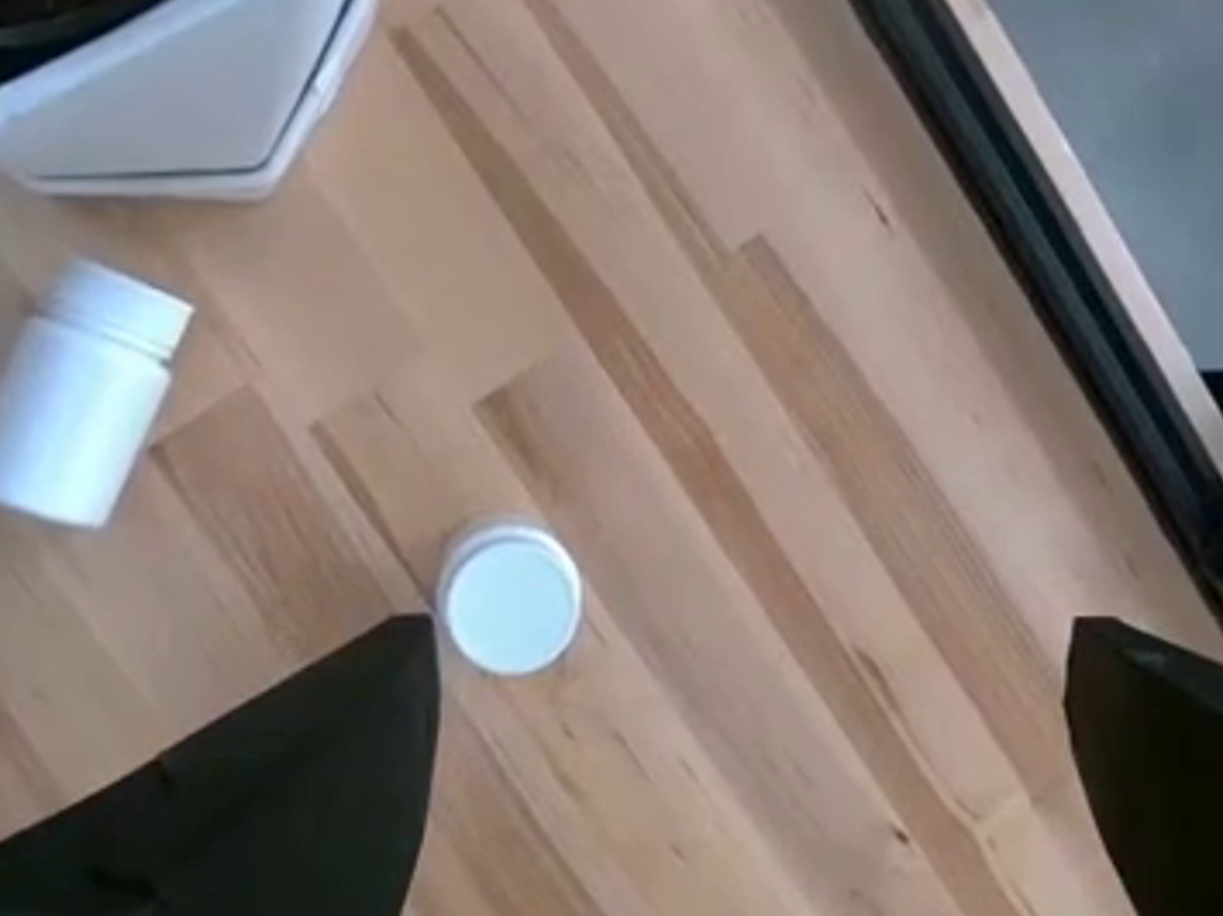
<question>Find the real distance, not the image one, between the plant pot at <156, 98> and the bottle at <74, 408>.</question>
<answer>9.9 cm</answer>
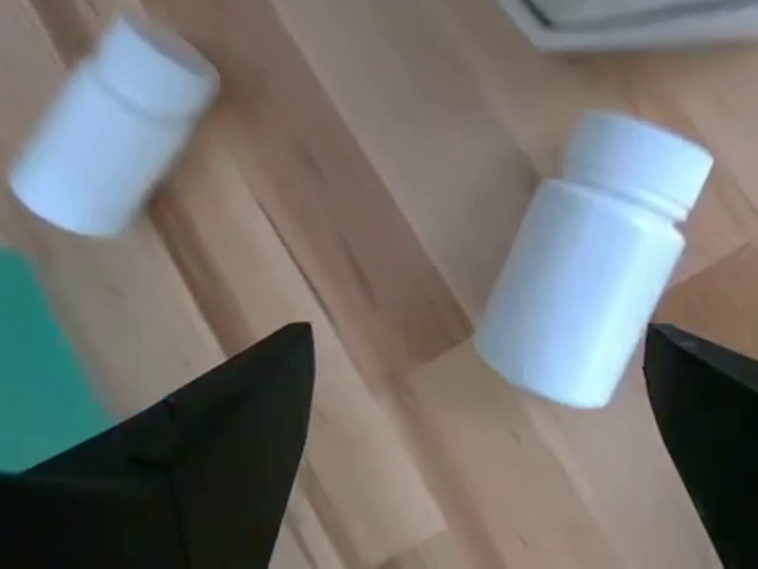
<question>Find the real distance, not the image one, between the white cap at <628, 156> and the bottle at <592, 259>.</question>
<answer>2.6 cm</answer>
